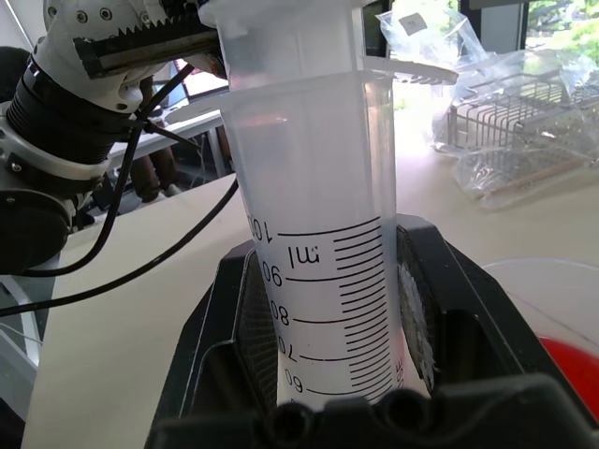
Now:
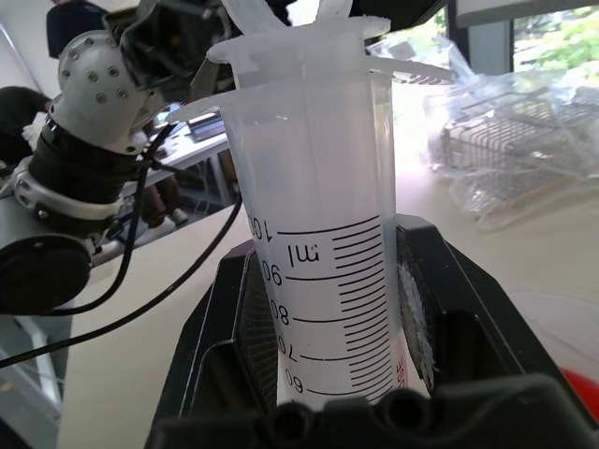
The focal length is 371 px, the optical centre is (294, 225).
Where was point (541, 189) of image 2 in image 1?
[548, 170]
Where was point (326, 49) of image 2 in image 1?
moved
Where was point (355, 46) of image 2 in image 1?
moved
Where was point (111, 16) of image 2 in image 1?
out of view
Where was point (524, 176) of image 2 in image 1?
[531, 156]
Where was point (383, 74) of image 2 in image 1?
on the gripper
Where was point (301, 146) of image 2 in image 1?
moved
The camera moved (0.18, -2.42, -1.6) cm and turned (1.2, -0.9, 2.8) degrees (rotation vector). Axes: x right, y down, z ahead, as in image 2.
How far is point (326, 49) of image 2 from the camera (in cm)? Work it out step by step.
In image 1: it moved, so can't triangulate
Estimated depth ≈ 6.7 cm
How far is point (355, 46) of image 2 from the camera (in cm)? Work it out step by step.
In image 1: it moved, so can't triangulate
Estimated depth ≈ 6.9 cm
